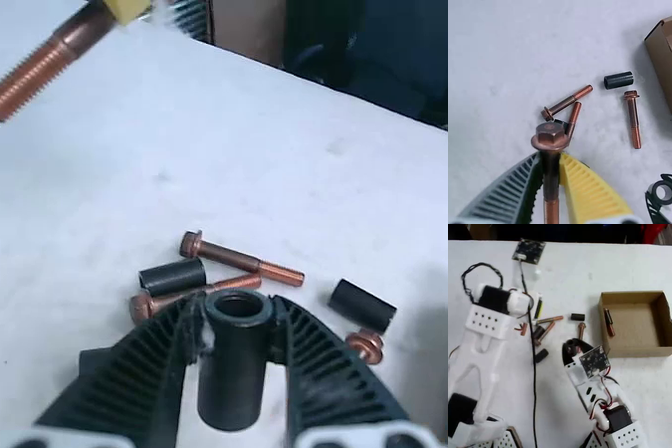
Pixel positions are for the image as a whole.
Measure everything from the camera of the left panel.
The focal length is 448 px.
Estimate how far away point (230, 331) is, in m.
0.117
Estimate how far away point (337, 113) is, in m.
0.441
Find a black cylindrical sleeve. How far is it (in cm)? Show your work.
Location: (235, 363)
Edge pixels: (230, 430), (240, 288)
Size in the image = sqrt((240 - 230)**2 + (430 - 288)**2) = 142 px
Physical size ~ 4.1 cm
Distance = focal length * physical size / size in the image = 448 * 4.1 / 142 = 12.9 cm
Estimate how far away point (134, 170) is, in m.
0.334
